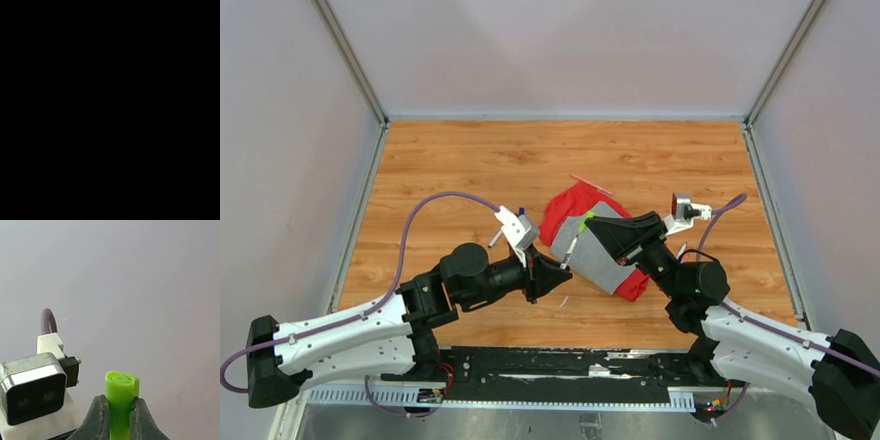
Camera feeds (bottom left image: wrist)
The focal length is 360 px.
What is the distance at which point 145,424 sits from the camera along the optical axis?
0.357ft

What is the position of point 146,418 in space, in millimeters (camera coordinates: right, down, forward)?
(12, 29, 116)

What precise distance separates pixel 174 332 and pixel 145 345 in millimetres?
70

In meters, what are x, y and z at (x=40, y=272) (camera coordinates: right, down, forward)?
(-0.148, -0.122, 0.790)

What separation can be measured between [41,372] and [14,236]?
0.62 meters

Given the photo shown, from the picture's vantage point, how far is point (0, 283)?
785 mm

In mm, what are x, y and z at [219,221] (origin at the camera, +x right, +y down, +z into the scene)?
(244, -240, 811)

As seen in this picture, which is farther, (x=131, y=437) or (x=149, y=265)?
(x=149, y=265)

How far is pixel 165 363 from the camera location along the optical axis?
31.27 inches

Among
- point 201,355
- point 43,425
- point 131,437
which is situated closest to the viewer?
point 131,437

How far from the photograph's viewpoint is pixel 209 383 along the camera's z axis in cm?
79.5

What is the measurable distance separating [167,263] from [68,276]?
0.717 feet

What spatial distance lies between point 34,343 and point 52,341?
52.1 cm

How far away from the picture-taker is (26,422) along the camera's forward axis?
24.8cm

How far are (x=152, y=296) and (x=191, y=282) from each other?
0.304 feet

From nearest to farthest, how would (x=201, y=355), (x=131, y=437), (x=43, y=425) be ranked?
(x=131, y=437) < (x=43, y=425) < (x=201, y=355)

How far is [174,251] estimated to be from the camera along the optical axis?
805mm

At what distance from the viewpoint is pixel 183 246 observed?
0.81 metres

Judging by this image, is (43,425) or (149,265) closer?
(43,425)

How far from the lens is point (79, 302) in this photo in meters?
0.79

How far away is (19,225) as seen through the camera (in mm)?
792

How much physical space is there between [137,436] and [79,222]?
750 mm
